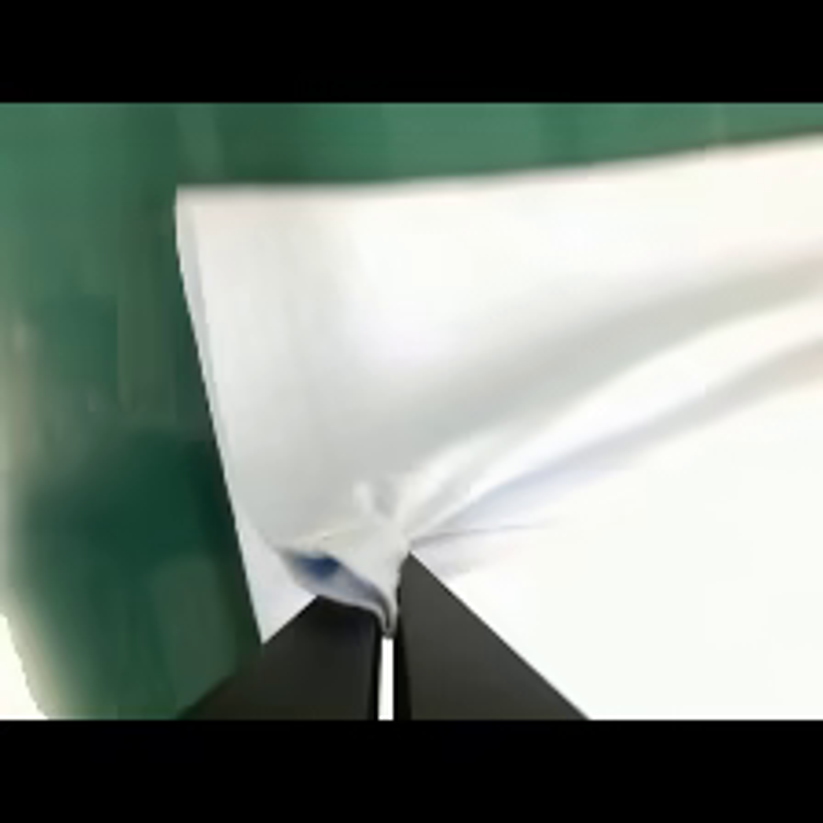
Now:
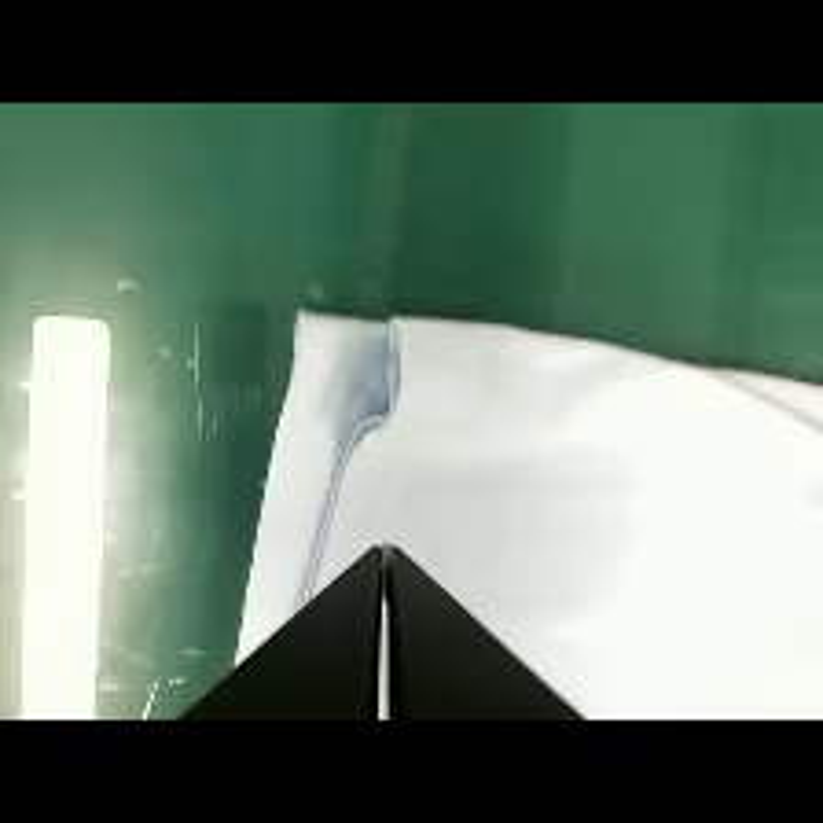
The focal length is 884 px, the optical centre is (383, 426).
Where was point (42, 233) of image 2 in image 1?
out of view
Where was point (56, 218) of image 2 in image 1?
out of view
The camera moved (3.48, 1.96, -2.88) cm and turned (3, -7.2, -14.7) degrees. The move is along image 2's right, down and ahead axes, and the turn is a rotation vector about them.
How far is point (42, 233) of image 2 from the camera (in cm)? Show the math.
In image 1: out of view, so can't triangulate
Estimated depth ~ 26.2 cm
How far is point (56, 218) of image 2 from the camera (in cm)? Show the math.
In image 1: out of view, so can't triangulate
Estimated depth ~ 26.2 cm
